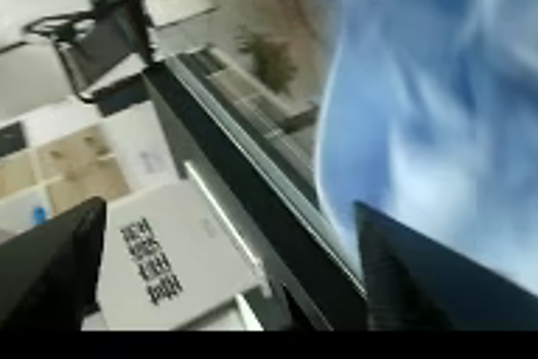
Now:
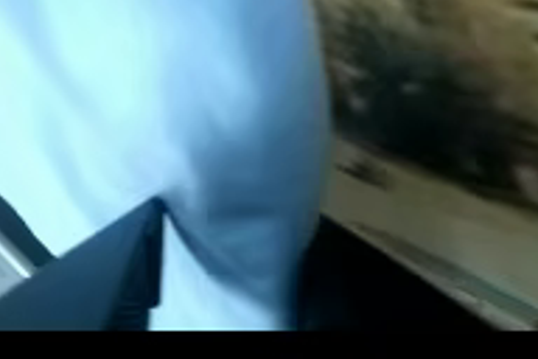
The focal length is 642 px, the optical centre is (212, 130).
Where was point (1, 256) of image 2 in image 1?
[212, 210]
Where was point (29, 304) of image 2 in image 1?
on the gripper
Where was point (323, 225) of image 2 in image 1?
on the gripper
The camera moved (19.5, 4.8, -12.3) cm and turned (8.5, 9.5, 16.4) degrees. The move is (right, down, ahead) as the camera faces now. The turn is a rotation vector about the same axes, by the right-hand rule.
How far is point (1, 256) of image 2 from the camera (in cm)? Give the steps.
Same point in image 1: (212, 210)
Lens distortion: small
Without the rotation = (212, 210) rotated by (-8.5, -9.5, -16.4) degrees = (142, 322)
Disparity in x = 142 - 1 = 141 px
Pixels from centre = 142 - 212 = -70 px
Depth = (focal length * move right - pixels from centre * move ahead) / disparity = (642 * 19.5 - (-70) * (-12.3)) / 141 = (12519 - 861) / 141 = 11658 / 141 = 82.7 cm
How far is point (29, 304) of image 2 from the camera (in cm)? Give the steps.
Same point in image 1: it moves with the camera, so can't triangulate
Depth by eye ≈ 10.5 cm
